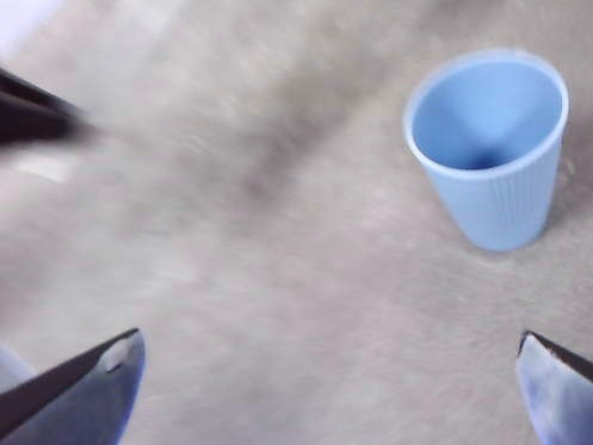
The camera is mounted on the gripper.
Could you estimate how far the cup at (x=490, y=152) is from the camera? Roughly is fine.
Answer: 34cm
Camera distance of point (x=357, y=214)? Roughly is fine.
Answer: 40cm
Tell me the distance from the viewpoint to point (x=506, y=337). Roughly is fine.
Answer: 31cm
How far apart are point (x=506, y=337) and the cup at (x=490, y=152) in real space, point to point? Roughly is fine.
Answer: 12cm
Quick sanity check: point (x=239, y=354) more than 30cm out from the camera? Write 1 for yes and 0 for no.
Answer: 1
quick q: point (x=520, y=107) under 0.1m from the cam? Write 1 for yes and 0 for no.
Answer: 0
